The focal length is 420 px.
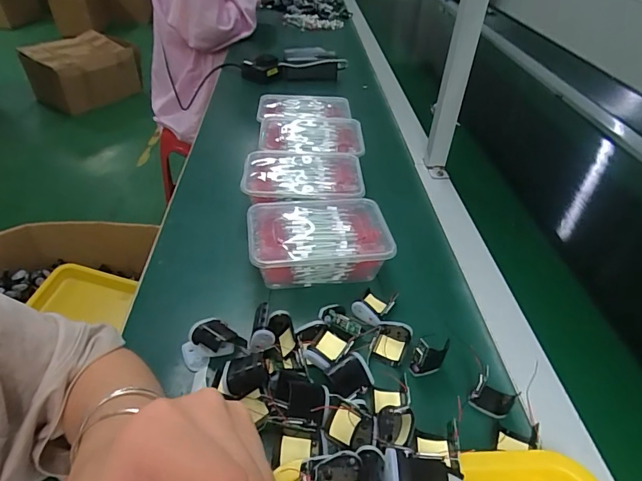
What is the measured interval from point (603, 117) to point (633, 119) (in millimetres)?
63

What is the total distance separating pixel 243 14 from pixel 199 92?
24.2 centimetres

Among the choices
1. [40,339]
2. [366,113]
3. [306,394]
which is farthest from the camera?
[366,113]

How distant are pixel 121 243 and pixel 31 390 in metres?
0.922

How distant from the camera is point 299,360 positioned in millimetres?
413

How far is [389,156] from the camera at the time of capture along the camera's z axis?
92.7 cm

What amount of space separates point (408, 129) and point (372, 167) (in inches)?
10.07

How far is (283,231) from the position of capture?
1.630 ft

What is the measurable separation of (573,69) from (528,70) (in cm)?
10.1

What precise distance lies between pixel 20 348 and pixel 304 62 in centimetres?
88.7

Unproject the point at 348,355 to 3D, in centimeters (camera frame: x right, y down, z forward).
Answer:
(2.6, 11.0, 40.3)

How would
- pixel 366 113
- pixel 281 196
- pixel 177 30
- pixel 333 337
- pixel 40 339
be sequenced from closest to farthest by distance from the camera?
pixel 40 339
pixel 333 337
pixel 281 196
pixel 366 113
pixel 177 30

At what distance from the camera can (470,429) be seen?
0.395 m

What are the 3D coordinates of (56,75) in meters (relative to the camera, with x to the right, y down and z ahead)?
(-1.379, -0.857, 2.180)

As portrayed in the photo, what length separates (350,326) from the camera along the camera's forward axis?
1.375ft

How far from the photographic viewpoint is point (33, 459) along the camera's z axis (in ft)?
0.917

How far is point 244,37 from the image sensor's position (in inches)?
46.35

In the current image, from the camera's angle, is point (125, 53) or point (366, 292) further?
point (125, 53)

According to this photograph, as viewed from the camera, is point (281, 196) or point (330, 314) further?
point (281, 196)

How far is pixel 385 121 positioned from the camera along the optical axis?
92.8 cm

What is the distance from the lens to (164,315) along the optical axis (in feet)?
1.566

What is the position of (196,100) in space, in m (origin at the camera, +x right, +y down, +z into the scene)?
(-0.362, -0.407, 1.217)

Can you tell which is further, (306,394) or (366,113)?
(366,113)
